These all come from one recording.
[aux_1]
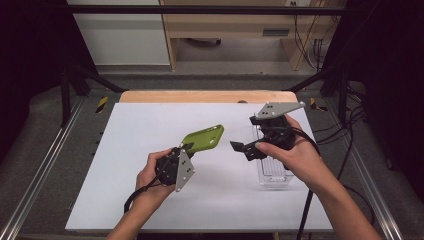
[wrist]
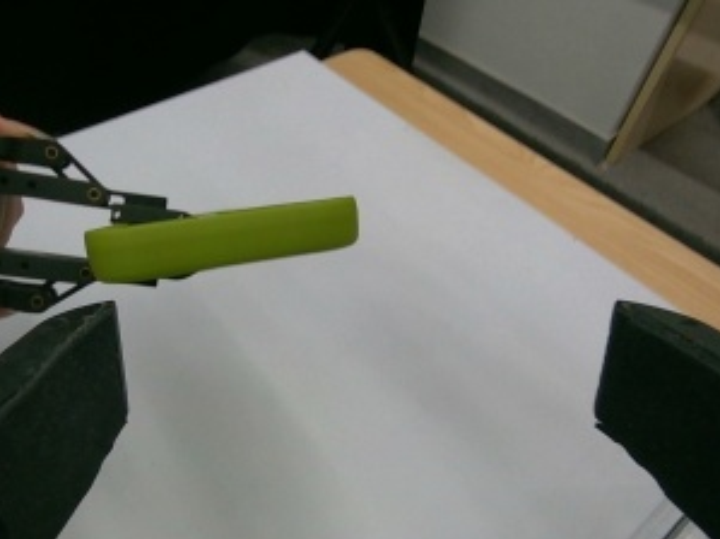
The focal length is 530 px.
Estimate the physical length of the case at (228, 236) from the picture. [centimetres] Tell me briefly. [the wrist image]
Approximately 7.0 centimeters.
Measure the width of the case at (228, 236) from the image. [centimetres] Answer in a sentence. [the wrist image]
My estimate is 1.4 centimeters.
